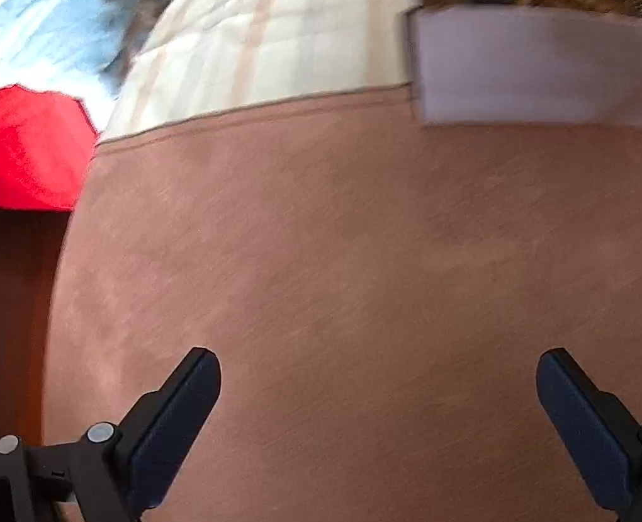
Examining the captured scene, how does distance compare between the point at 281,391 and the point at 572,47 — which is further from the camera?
the point at 281,391

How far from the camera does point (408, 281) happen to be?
0.509 ft

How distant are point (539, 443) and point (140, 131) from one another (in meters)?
0.284

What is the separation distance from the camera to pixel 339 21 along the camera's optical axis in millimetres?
211

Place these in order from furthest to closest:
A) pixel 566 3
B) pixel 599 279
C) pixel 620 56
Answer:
pixel 566 3, pixel 599 279, pixel 620 56

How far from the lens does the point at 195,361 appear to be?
0.101 meters

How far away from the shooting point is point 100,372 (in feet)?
0.619

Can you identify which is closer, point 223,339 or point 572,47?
point 572,47

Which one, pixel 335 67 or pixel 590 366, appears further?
pixel 335 67

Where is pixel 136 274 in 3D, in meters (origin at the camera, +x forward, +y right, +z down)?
(0.198, -0.103, 0.008)

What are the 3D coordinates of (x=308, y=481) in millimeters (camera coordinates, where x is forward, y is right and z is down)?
(143, -8, 92)

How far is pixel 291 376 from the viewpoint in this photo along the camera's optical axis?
158 millimetres

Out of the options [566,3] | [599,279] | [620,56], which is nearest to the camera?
[620,56]

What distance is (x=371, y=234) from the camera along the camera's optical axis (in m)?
0.165

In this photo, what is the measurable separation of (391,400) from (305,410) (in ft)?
0.118

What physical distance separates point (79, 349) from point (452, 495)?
8.36 inches

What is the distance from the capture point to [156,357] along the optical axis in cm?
18.0

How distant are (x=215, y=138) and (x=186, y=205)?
4.2 cm

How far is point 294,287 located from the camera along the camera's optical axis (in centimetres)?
16.9

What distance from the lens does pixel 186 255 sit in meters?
0.191

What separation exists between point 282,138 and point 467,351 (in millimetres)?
136

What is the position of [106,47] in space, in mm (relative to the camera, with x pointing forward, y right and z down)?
(287, -215, -195)

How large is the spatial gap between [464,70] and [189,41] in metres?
0.219
